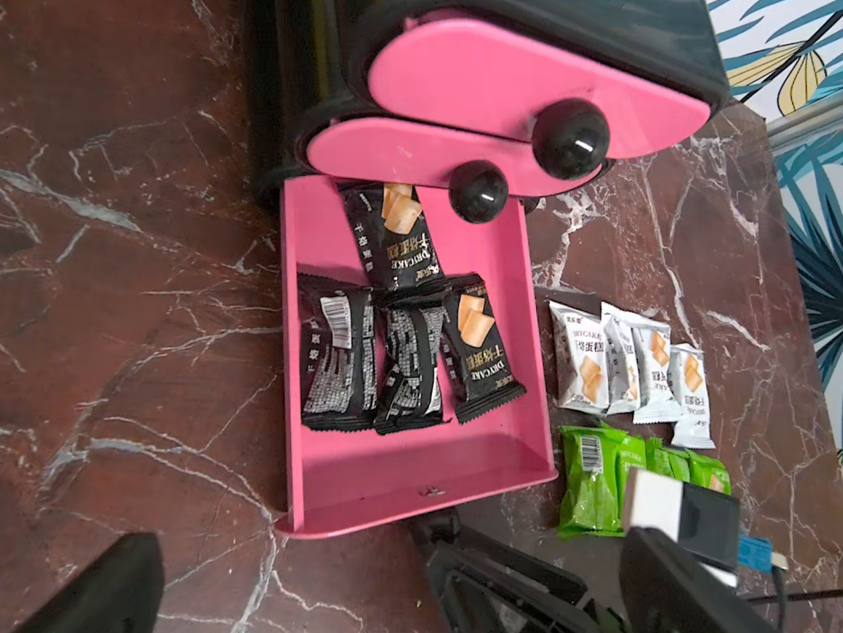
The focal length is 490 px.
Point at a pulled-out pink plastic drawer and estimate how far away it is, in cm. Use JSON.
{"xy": [365, 479], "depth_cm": 27.4}
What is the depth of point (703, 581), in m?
0.075
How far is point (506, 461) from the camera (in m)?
0.321
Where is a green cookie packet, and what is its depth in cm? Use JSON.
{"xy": [606, 452], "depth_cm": 35.2}
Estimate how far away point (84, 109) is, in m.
0.253
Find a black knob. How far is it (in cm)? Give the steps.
Position in the image: (572, 126)
Endpoints: (532, 140), (609, 140)
Span in the image = 609 − 532 = 77 px
Actual span ≈ 3.0 cm
Depth = focal length × actual span / span in the image = 490 × 3.0 / 77 = 19.1 cm
